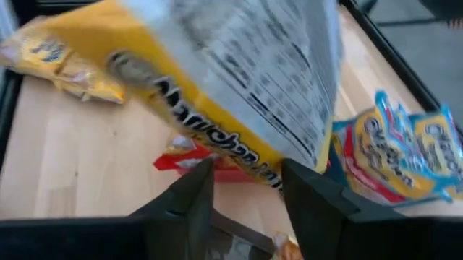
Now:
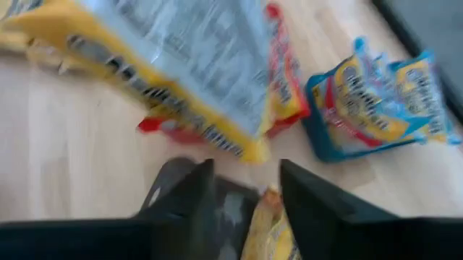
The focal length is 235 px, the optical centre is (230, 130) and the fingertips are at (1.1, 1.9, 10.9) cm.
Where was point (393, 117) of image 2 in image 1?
[419, 173]
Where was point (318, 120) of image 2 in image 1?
[338, 169]
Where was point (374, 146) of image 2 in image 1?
[396, 202]
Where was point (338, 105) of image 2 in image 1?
[358, 155]
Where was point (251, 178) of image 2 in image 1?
[264, 226]
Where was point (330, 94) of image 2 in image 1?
[349, 143]
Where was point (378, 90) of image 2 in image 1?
[401, 143]
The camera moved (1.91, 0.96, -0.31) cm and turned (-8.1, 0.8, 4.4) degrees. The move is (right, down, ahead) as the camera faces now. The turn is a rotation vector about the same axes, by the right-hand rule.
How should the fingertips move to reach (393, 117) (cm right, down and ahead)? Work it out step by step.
In image 1: (419, 173)
Lens distortion: small
Without the rotation = (419, 173) rotated by (8.1, -0.8, -4.4) degrees = (413, 125)
Disparity in x = 413 - 393 = 20 px
Pixels from centre = 413 - 230 = 183 px
Depth = (focal length * move right - pixels from centre * move ahead) / disparity = (235 * 1.91 - 183 * (-0.31)) / 20 = (448.85 - (-56.73)) / 20 = 505.58 / 20 = 25.3 cm
Right of the camera: about 17.9 cm
Down from the camera: about -1.4 cm
Offset = (right, down, depth) - fingertips = (17.9, -1.4, 25.3) - (1.1, 1.9, 10.9) = (16.8, -3.3, 14.4) cm
Between the fingers? no
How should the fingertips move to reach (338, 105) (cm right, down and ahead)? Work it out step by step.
In image 1: (358, 155)
Lens distortion: small
Without the rotation = (358, 155) rotated by (8.1, -0.8, -4.4) degrees = (354, 112)
Disparity in x = 354 - 338 = 16 px
Pixels from centre = 354 - 230 = 124 px
Depth = (focal length * move right - pixels from centre * move ahead) / disparity = (235 * 1.91 - 124 * (-0.31)) / 16 = (448.85 - (-38.44)) / 16 = 487.29 / 16 = 30.5 cm
Right of the camera: about 14.2 cm
Down from the camera: about -3.2 cm
Offset = (right, down, depth) - fingertips = (14.2, -3.2, 30.5) - (1.1, 1.9, 10.9) = (13.1, -5.1, 19.6) cm
Between the fingers? no
